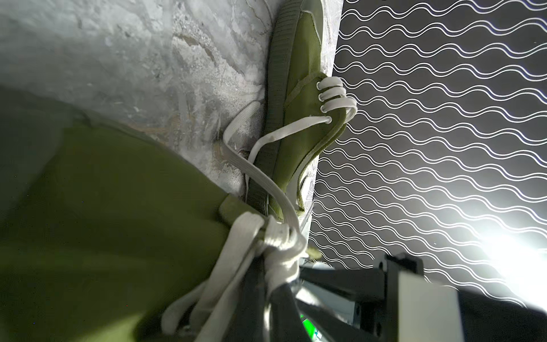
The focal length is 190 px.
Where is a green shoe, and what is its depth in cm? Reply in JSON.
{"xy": [310, 108], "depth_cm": 19.7}
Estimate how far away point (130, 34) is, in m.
0.096
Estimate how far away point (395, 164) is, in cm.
59.3
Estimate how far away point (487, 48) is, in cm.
44.0
